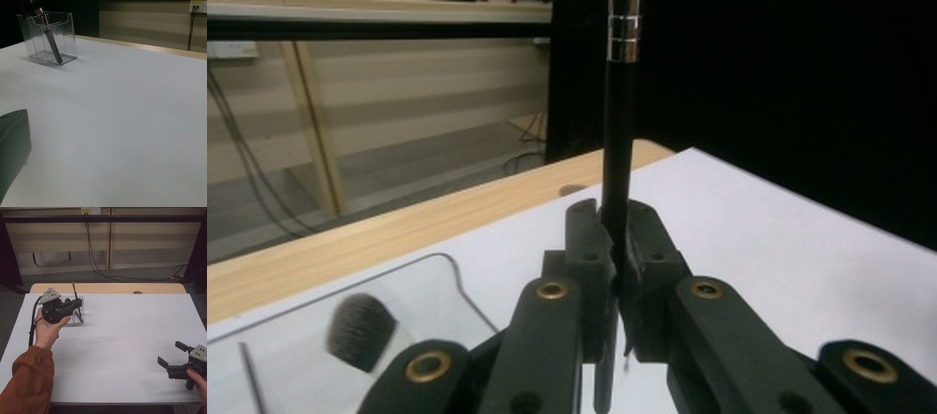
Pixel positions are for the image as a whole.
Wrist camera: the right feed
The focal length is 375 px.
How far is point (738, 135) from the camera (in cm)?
102.5
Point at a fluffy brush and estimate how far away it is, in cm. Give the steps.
Location: (361, 329)
Edges: (332, 315), (386, 343)
Size in the image = sqrt((386 - 332)^2 + (343 - 315)^2) = 61 px
Actual size: about 1.9 cm
Distance = focal length * actual size / size in the image = 375 * 1.9 / 61 = 11.7 cm
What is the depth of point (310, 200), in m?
1.438
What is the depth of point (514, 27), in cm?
112.1
